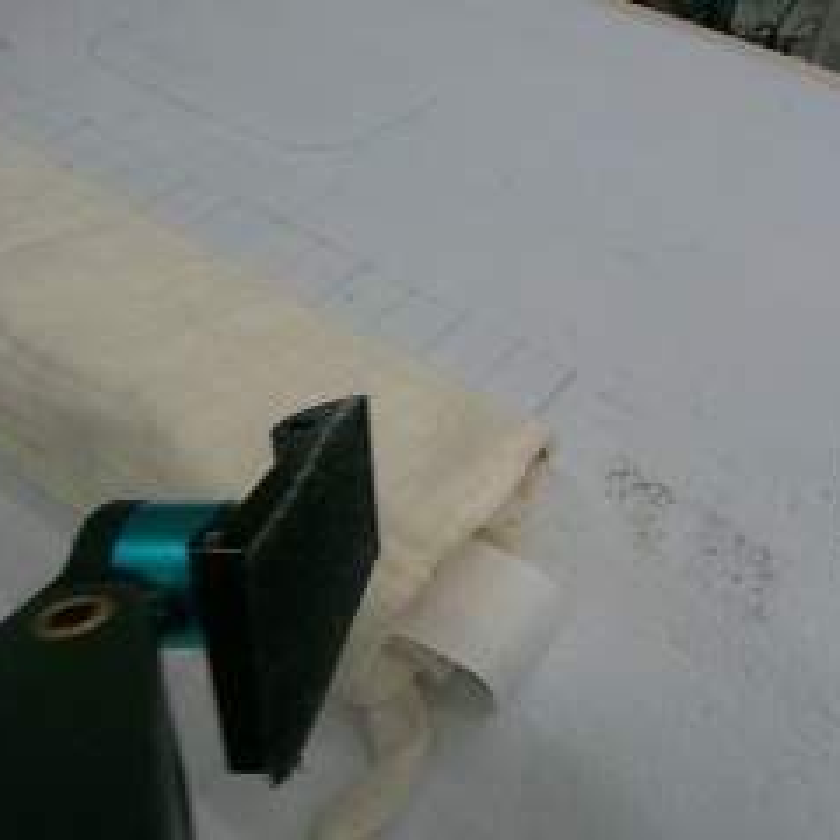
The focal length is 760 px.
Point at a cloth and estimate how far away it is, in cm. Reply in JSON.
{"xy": [120, 358], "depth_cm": 16.5}
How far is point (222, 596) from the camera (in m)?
0.07
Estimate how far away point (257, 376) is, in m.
0.17
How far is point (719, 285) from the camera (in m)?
0.26
